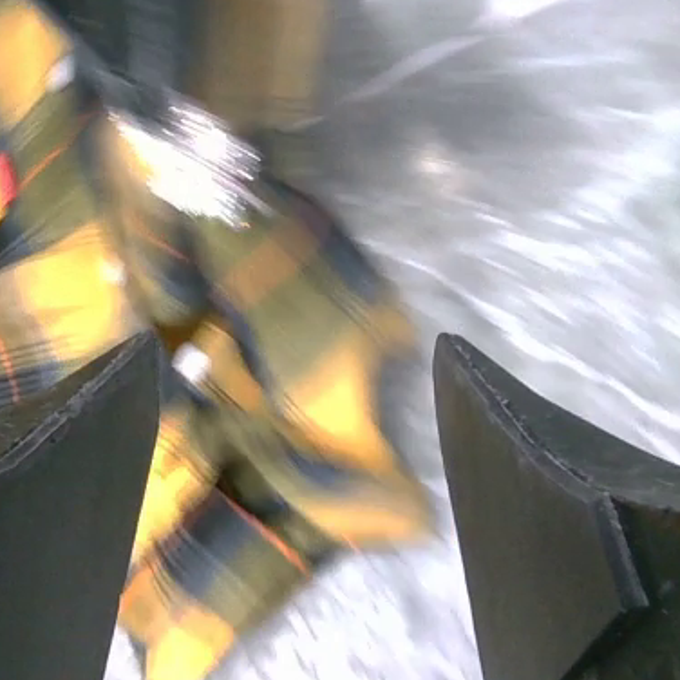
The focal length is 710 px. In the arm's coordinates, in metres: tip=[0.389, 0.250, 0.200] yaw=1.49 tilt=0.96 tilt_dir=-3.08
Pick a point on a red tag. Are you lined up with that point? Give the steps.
Red tag: at (6, 174)
Going straight down, the gripper lands at: (359, 337)
Gap right in the image: about -0.183 m
Gap up in the image: about 0.075 m
Image right, in the arm's axes = (cos(yaw), sin(yaw)) = (cos(1.49), sin(1.49)) = (0.081, 0.997)
Image up, in the arm's axes = (-sin(yaw), cos(yaw)) = (-0.997, 0.081)
Move = gap right * image right + gap up * image up = -0.183 * (0.081, 0.997) + 0.075 * (-0.997, 0.081) = (-0.090, -0.176) m
Target = tip + move = (0.389, 0.250) + (-0.090, -0.176) = (0.299, 0.074) m
Distance to move = sqrt((-0.090)^2 + (-0.176)^2) = 0.198 m
Lined up (within 0.02 m)? 0.198 >= 0.02, so no
